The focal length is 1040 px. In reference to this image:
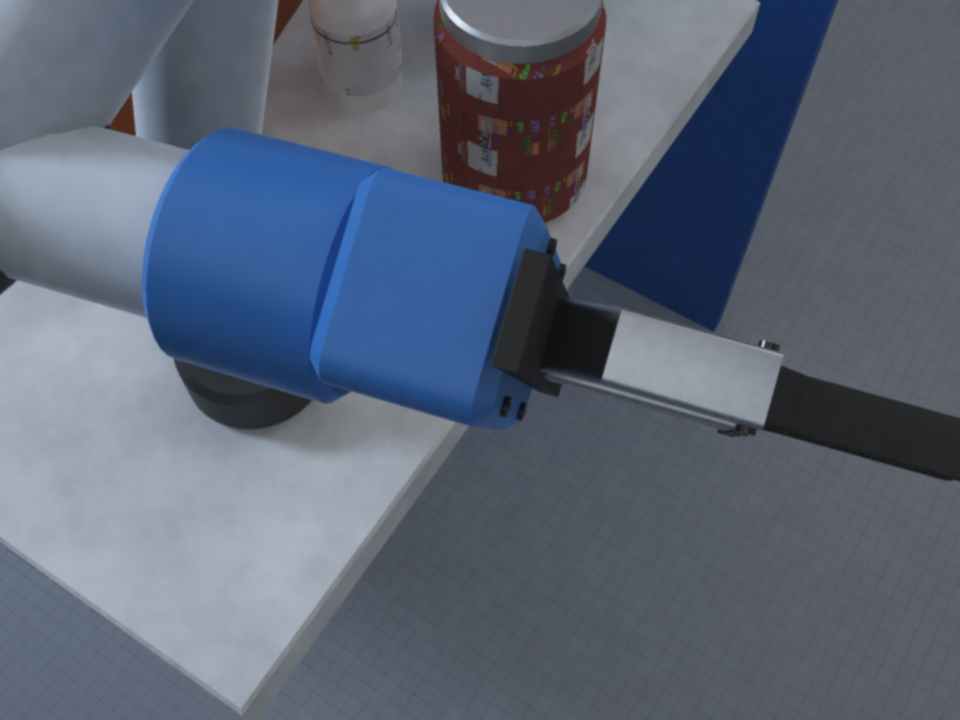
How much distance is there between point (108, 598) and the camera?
19.92 inches

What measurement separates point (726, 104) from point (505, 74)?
2.138 feet

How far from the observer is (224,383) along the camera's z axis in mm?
525

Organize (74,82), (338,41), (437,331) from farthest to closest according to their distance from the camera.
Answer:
(338,41) > (74,82) > (437,331)

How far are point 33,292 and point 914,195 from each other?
1317mm

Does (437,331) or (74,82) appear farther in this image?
(74,82)

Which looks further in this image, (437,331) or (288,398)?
(288,398)

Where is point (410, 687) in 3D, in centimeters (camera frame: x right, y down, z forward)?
(-7.9, 37.4, 118.7)

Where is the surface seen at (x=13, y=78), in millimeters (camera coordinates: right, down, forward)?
(-111, -67, 247)

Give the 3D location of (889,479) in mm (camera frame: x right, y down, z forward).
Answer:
(516, 151, 1312)

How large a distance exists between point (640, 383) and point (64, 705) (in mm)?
1152

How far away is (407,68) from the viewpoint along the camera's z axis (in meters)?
0.68

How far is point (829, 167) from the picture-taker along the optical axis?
61.61 inches

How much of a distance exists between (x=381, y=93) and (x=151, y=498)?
0.29 meters

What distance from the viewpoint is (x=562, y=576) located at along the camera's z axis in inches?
49.26

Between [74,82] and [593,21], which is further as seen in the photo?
[593,21]

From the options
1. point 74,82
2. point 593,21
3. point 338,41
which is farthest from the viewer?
point 338,41

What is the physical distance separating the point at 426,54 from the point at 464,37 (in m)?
0.19

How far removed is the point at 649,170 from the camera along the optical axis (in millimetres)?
666

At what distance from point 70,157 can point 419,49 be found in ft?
1.53

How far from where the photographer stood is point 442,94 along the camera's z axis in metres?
0.55

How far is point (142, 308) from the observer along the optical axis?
260 millimetres

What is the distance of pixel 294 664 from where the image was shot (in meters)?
0.51
